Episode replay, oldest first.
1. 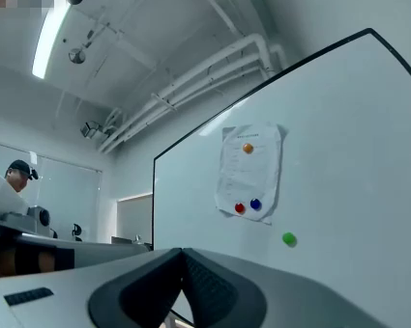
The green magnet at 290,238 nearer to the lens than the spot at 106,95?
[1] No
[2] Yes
[2]
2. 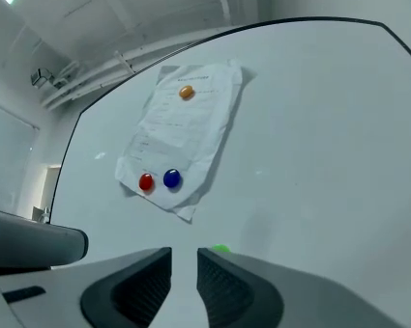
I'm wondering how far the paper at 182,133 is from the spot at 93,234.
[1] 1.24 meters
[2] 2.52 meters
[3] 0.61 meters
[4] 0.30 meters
[4]
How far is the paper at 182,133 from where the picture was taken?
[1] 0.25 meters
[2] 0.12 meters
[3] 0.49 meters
[1]
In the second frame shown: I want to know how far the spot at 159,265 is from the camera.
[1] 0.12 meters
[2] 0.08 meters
[2]
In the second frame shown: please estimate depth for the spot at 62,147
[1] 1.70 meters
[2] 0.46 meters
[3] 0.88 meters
[1]
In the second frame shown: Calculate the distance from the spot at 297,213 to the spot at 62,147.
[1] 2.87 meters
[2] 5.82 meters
[1]
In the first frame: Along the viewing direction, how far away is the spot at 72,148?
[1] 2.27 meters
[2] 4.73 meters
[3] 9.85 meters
[1]
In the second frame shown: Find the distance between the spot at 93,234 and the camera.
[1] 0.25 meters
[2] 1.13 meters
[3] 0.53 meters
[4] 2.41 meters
[1]
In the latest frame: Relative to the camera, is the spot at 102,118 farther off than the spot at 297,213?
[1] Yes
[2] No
[1]
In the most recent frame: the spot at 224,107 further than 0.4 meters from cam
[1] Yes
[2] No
[2]
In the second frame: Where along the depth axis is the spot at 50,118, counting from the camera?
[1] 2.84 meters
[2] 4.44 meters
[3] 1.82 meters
[3]
